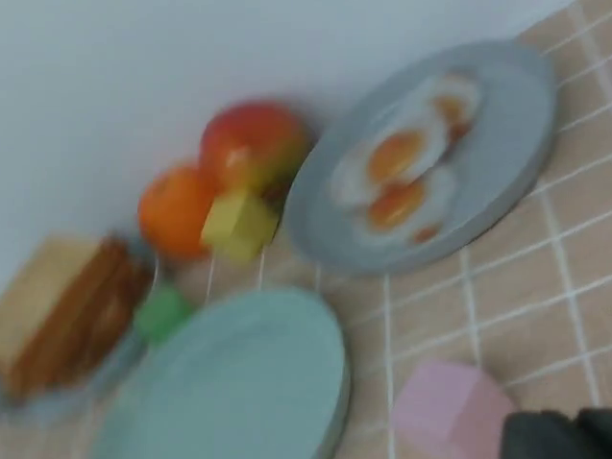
Measure how far the spot at 199,345 and the spot at 24,413 are from each other. Answer in cm.
16.6 cm
Find the depth of the spot at 419,360. Answer in cm.
44.8 cm
Find the depth of the spot at 199,345. Answer in cm.
55.3 cm
Range to the spot at 26,109 in cm?
66.4 cm
Which is nearer to us in this shot, the spot at 349,198 or the spot at 66,162?
the spot at 349,198
Give the depth of the spot at 24,413 relative to the camera. Answer in cm.
62.1 cm
In this picture, how far from the camera is the spot at 273,189 in cm?
61.5 cm
Please estimate how far the spot at 66,162 lies from the spot at 349,198. Answer in cm.
26.6 cm
